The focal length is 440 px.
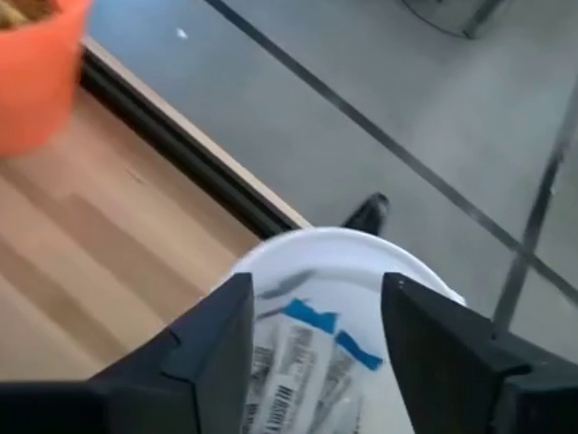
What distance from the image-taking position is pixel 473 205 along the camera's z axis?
72.93 inches

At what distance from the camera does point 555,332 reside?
166.4cm

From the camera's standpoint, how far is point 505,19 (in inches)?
116.24

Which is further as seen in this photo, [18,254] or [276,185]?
[276,185]

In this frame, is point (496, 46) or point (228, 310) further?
point (496, 46)

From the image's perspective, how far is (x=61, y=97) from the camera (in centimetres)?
29.3

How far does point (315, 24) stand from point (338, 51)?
0.18m

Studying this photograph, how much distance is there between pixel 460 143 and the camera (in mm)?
2044

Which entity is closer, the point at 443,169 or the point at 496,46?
the point at 443,169

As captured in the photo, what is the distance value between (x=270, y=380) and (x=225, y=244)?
0.383 ft

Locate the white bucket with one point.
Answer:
(416, 272)

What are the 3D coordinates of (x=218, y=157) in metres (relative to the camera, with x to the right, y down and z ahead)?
(-0.056, -0.048, 0.350)

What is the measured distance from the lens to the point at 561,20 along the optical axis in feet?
10.93

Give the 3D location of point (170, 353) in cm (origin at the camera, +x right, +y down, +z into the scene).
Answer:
(-1.8, 2.0, 6.5)

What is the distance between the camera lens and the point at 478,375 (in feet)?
0.21

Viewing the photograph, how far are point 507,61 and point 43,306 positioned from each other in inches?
117.55

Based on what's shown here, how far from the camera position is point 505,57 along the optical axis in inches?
105.49

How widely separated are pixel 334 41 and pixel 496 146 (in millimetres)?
939
